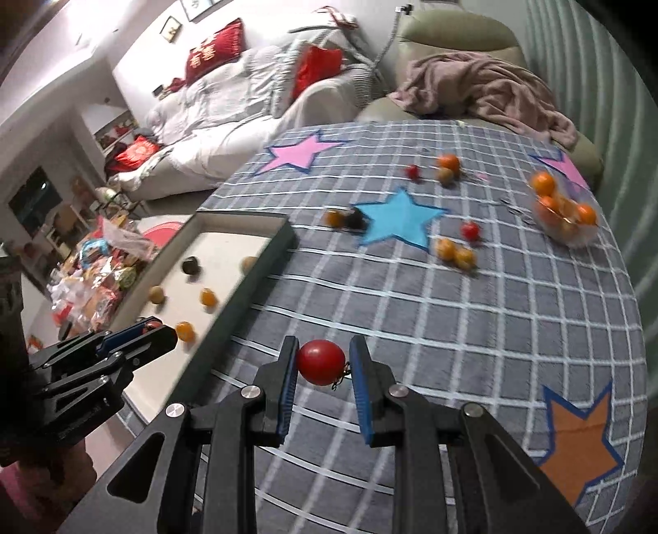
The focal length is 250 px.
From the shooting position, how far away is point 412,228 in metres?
0.285

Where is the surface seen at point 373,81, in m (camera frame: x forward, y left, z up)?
(1.036, -0.272, 1.078)

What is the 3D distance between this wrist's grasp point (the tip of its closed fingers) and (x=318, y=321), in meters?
0.113

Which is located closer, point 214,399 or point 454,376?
point 454,376

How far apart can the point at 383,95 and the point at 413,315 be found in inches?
59.12

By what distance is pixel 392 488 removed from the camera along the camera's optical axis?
0.135 metres

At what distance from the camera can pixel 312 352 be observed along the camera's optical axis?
0.109m

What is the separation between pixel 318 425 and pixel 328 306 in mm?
115

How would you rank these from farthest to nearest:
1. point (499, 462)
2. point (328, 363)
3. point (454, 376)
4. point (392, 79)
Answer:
point (392, 79) → point (454, 376) → point (328, 363) → point (499, 462)

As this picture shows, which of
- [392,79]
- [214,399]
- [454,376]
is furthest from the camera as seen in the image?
[392,79]

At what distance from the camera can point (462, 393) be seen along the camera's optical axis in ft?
0.540

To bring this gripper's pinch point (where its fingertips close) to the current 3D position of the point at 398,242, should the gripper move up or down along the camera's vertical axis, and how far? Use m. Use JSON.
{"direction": "up", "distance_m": 0.080}

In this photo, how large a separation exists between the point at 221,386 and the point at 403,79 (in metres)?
1.487

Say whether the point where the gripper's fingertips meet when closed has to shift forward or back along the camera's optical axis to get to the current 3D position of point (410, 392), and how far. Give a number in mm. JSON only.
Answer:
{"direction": "back", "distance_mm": 52}

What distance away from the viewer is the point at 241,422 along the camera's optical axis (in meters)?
0.063

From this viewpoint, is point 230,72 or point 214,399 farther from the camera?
point 230,72

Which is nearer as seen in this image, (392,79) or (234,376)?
(234,376)

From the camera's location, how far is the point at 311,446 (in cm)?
17.0

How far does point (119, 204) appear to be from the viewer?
6.087 ft

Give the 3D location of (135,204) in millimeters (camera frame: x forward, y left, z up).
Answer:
(2137, 2064, 847)

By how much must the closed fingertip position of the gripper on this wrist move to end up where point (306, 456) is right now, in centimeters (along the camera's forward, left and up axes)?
(3.7, 1.4, -10.3)

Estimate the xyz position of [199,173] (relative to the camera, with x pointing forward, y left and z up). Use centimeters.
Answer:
(139.1, 80.0, 69.5)

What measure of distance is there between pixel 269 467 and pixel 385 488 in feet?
0.312

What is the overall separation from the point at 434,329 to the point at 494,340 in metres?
0.059

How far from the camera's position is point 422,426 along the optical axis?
6.0 cm

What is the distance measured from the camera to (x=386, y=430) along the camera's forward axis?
0.065 m

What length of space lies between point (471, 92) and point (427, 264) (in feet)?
2.806
